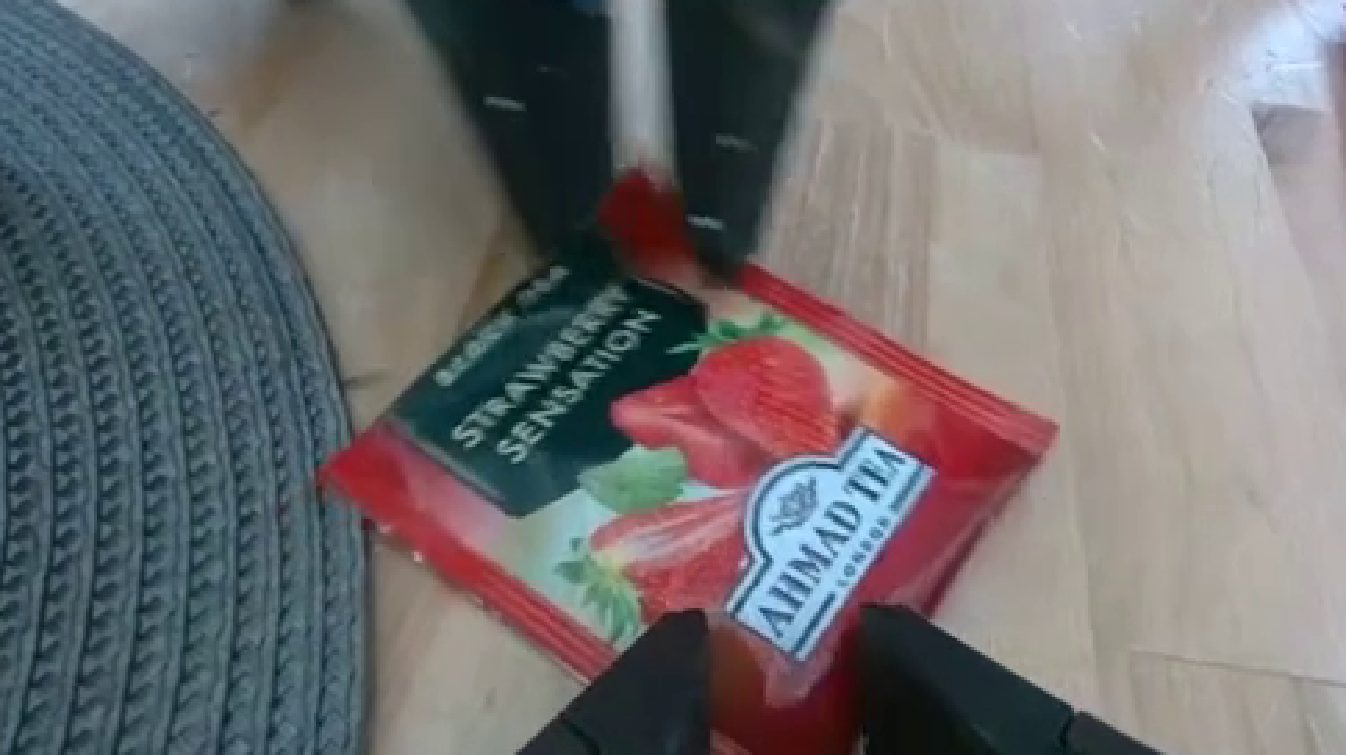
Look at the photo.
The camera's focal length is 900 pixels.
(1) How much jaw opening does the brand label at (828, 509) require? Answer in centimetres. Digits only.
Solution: 1.9
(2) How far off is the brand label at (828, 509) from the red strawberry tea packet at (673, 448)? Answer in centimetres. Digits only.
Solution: 2.5
